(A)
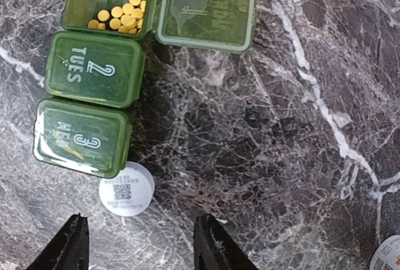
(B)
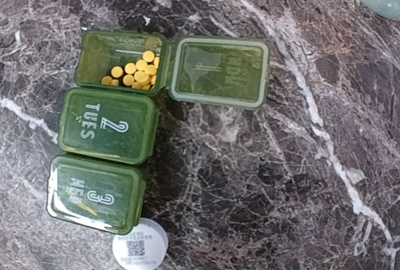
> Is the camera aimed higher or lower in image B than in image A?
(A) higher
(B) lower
(A) higher
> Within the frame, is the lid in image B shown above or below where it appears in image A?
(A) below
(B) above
(A) below
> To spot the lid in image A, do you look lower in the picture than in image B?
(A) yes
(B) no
(B) no
